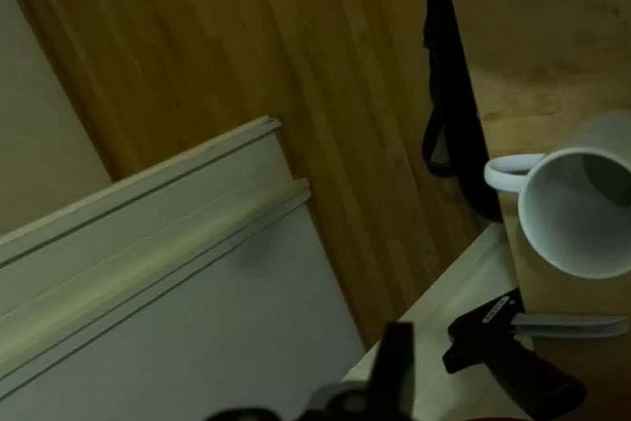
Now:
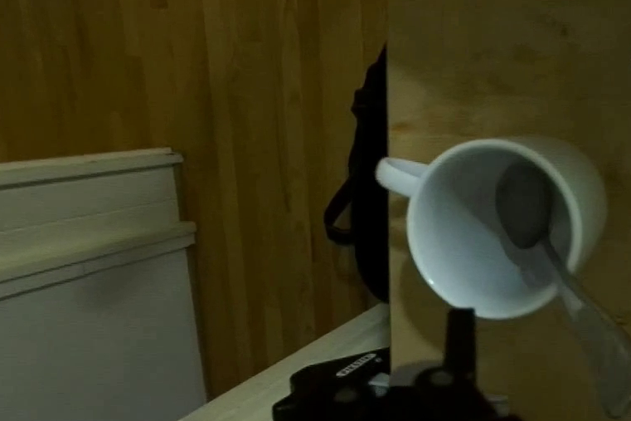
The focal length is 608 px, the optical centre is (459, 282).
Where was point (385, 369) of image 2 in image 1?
[521, 309]
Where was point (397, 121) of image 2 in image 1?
[486, 112]
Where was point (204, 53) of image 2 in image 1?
[273, 18]
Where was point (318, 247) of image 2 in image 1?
[421, 177]
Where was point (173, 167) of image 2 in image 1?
[275, 132]
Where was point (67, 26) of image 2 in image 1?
[149, 25]
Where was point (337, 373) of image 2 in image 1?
[483, 319]
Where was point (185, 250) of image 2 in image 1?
[305, 204]
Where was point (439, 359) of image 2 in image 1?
[561, 296]
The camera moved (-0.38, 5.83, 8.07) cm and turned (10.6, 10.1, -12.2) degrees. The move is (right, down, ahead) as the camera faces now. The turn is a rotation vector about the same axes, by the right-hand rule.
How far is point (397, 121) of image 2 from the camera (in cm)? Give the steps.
In image 1: (486, 112)
Lens distortion: small
With the camera's turn undone = (486, 112) rotated by (-10.6, -10.1, 12.2) degrees = (402, 226)
Shift in y = 226 - 121 = 105 px
Pixels from centre = 226 - 282 = -56 px
Depth = (focal length * move down - pixels from centre * move ahead) / shift = (608 * 5.83 - (-56) * 8.07) / 105 = (3544.64 - (-451.92)) / 105 = 3996.56 / 105 = 38.1 cm
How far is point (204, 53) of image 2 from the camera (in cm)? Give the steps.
In image 1: (273, 18)
Lens distortion: small
With the camera's turn undone = (273, 18) rotated by (-10.6, -10.1, 12.2) degrees = (216, 87)
Shift in y = 87 - 53 = 34 px
Pixels from centre = 87 - 282 = -195 px
Depth = (focal length * move down - pixels from centre * move ahead) / shift = (608 * 5.83 - (-195) * 8.07) / 34 = (3544.64 - (-1573.65)) / 34 = 5118.29 / 34 = 150.5 cm
